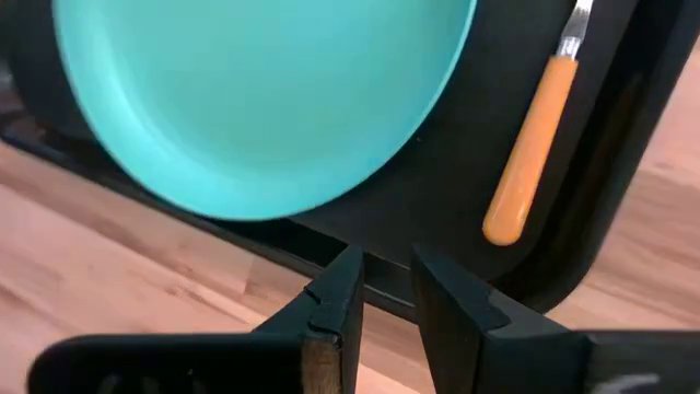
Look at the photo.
State the distance between the gripper fingertips and the orange handle @ [509, 209]. [mm] Format: JSON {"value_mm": 102}
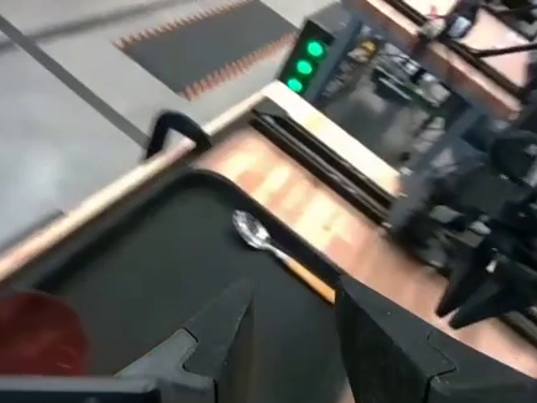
State the distance between the gripper fingertips and the red cup @ [16, 335]. [mm] Format: JSON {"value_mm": 277}
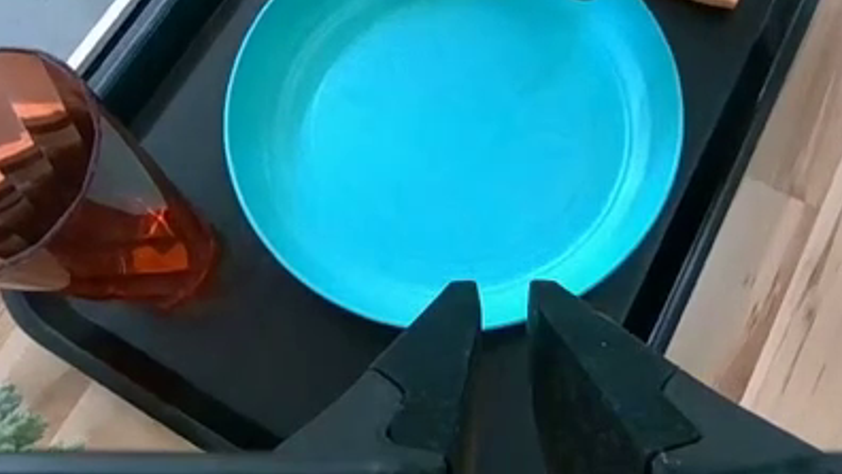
State the distance between the gripper fingertips and the black rectangular tray @ [232, 368]. [mm] Format: JSON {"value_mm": 301}
